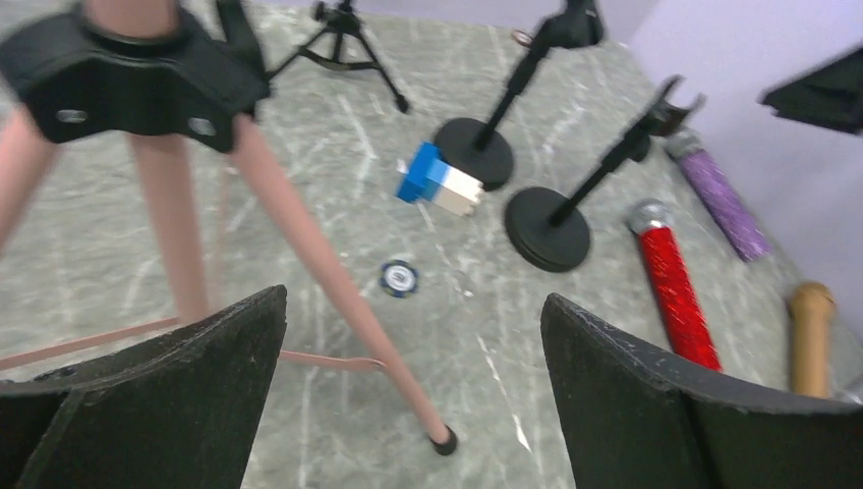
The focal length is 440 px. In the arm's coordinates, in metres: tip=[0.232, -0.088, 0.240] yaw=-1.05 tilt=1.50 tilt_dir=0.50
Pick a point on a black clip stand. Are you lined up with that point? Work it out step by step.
Black clip stand: pixel (547, 226)
Going straight down, the gripper lands at: (316, 436)
Offset right in the picture ≈ 0.223 m
Offset up in the picture ≈ 0.240 m
Picture right, in the arm's axes = (cos(yaw), sin(yaw)) = (cos(-1.05), sin(-1.05)) = (0.498, -0.867)
Picture up, in the arm's axes = (-sin(yaw), cos(yaw)) = (0.867, 0.498)
Move = offset right * picture right + offset up * picture up = 0.223 * (0.498, -0.867) + 0.240 * (0.867, 0.498) = (0.319, -0.074) m
Goal = tip + move = (0.232, -0.088) + (0.319, -0.074) = (0.551, -0.162) m
Length of the move = sqrt(0.319^2 + (-0.074)^2) = 0.327 m
Lined up (within 0.02 m)? 0.327 >= 0.02, so no
